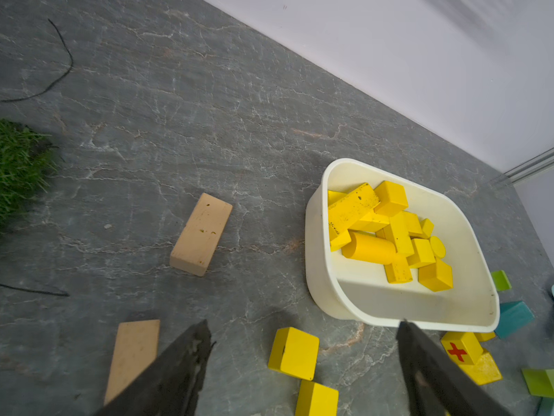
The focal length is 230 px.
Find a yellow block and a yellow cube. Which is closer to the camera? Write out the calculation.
Yellow block: at (318, 397), depth ≈ 18.6 cm
Yellow cube: at (436, 276), depth ≈ 30.1 cm
Compare the depths: 18.6 < 30.1
Answer: yellow block
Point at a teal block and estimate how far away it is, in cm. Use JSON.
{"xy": [517, 315], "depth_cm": 35.1}
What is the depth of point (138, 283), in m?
0.186
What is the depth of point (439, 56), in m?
0.477
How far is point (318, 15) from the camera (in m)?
0.427
